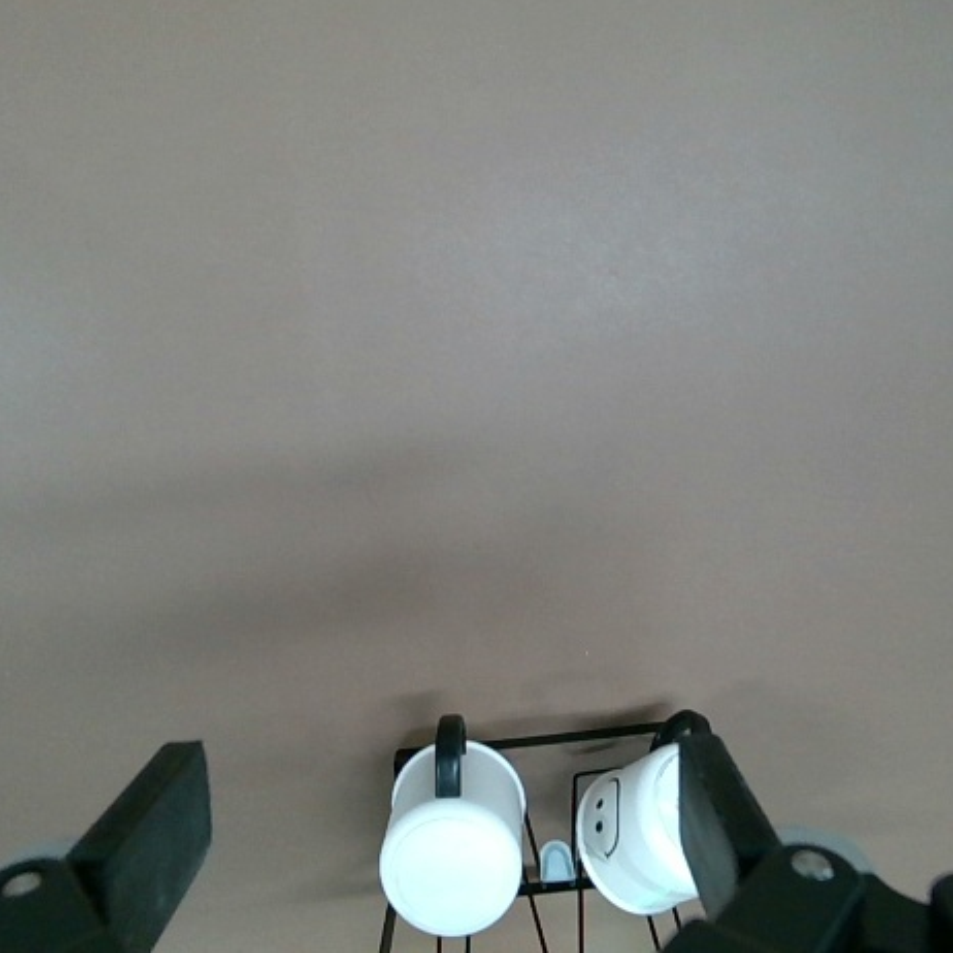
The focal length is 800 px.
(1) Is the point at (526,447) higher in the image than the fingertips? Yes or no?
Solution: Yes.
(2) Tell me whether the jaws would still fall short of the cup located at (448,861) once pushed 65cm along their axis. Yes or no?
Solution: No.
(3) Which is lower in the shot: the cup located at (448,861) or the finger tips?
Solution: The cup located at (448,861).
